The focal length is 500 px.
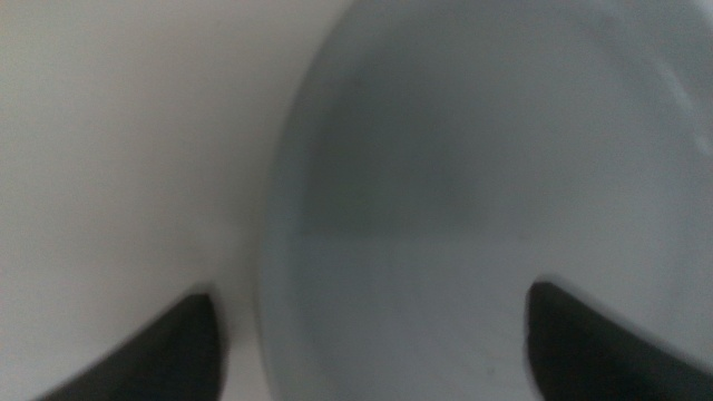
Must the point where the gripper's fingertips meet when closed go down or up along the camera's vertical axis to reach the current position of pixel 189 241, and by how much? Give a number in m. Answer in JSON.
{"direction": "up", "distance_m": 0.019}

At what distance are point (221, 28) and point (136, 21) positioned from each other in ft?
0.07

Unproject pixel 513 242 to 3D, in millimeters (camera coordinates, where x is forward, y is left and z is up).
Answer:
(165, -49, -13)

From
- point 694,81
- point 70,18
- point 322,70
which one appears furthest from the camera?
point 694,81

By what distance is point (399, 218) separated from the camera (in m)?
0.15

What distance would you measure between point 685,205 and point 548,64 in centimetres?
8.0

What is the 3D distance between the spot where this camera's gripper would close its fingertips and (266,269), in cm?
3.4

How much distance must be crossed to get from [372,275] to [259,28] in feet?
0.24

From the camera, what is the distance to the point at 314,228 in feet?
0.45

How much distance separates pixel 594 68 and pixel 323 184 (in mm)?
111

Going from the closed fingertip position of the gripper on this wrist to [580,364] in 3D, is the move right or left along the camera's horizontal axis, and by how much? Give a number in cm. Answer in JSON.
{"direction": "right", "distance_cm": 3.6}

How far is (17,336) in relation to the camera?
0.363ft

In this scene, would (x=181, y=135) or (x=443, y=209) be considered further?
(x=443, y=209)

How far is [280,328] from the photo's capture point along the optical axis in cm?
13.4

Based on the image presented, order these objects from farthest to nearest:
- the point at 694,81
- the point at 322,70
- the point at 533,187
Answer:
the point at 694,81 > the point at 533,187 > the point at 322,70

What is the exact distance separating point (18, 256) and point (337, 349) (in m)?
0.08

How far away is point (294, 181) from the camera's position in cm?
13.3

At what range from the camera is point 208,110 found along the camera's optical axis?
0.13 m

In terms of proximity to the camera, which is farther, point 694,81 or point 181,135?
point 694,81

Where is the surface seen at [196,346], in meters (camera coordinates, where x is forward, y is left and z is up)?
(0.107, 0.035, -0.030)

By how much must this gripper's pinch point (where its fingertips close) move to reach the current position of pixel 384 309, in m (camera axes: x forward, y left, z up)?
(0.027, -0.003, -0.002)

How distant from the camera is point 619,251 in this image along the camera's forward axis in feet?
0.60

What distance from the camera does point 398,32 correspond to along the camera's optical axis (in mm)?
150

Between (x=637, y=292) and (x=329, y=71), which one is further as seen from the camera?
(x=637, y=292)

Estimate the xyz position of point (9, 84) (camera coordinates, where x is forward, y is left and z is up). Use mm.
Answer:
(111, 78, 26)

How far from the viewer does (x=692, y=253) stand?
0.638 ft
